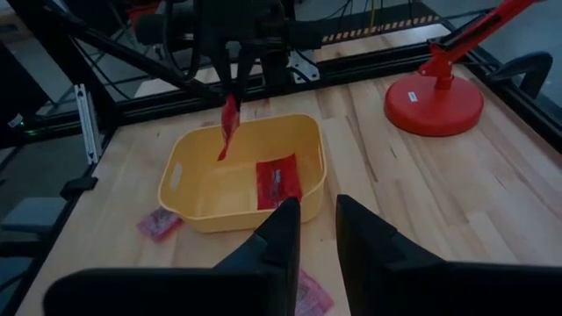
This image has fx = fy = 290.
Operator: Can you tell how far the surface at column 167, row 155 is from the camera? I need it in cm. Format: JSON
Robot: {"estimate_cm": 51.9}
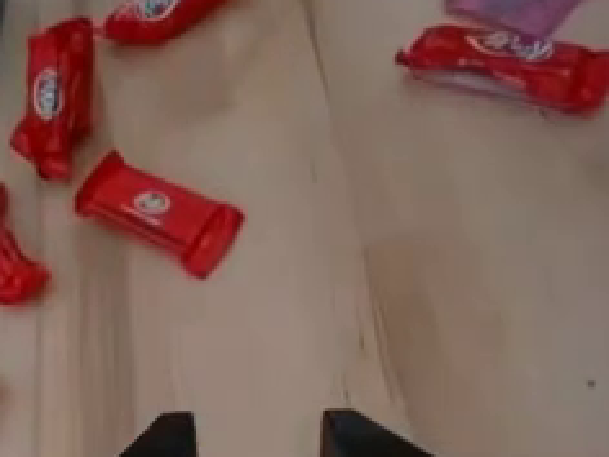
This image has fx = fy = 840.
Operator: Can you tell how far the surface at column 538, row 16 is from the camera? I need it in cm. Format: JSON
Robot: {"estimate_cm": 40.9}
